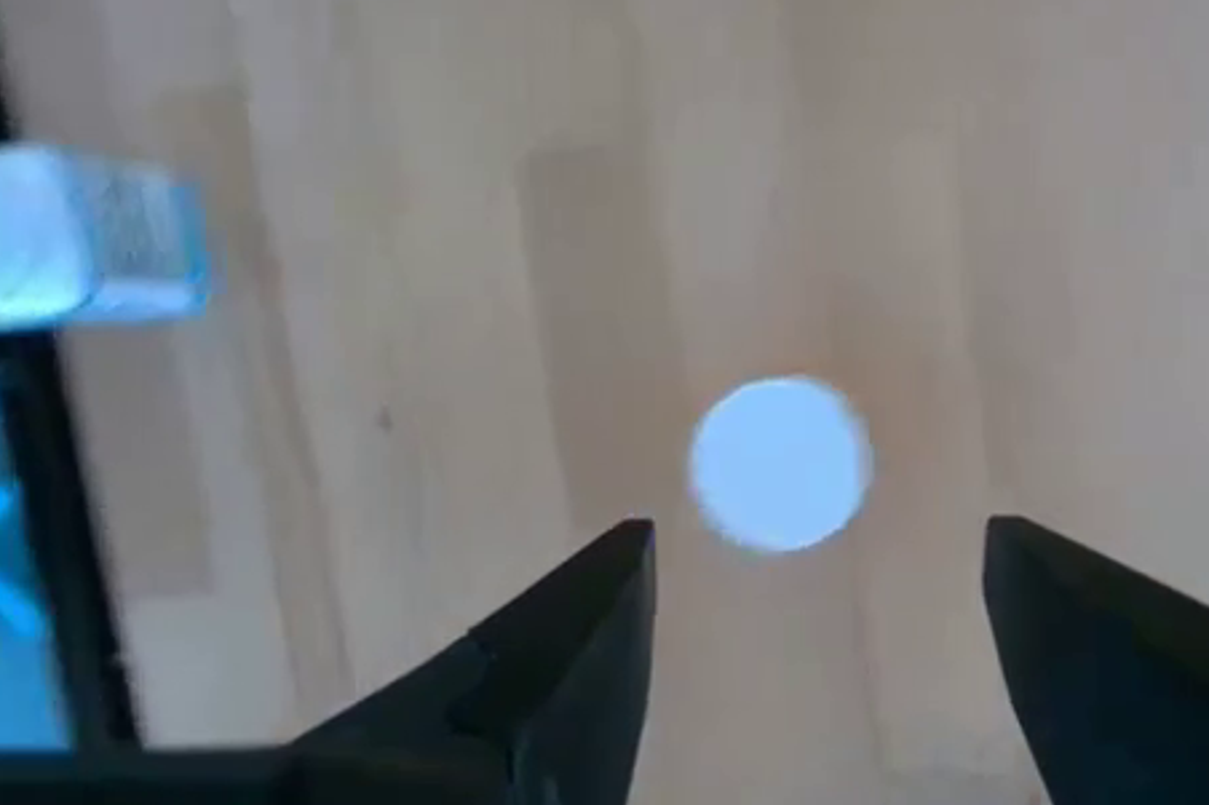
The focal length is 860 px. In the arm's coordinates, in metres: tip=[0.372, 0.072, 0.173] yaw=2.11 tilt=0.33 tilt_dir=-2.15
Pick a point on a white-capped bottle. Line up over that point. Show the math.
White-capped bottle: at (782, 466)
Spot straight below the gripper: (837, 461)
Gap right in the image ≈ -0.013 m
Gap up in the image ≈ -0.002 m
Image right, in the arm's axes = (cos(yaw), sin(yaw)) = (cos(2.11), sin(2.11)) = (-0.513, 0.858)
Image up, in the arm's axes = (-sin(yaw), cos(yaw)) = (-0.858, -0.513)
Move = gap right × image right + gap up × image up = -0.013 × (-0.513, 0.858) + (-0.002) × (-0.858, -0.513) = (0.008, -0.010) m
New position = tip + move = (0.372, 0.072) + (0.008, -0.010) = (0.380, 0.062) m
Length of the move = √(0.008² + (-0.010)²) = 0.013 m
Lined up before the move (within 0.02 m)? 0.013 < 0.02, so yes
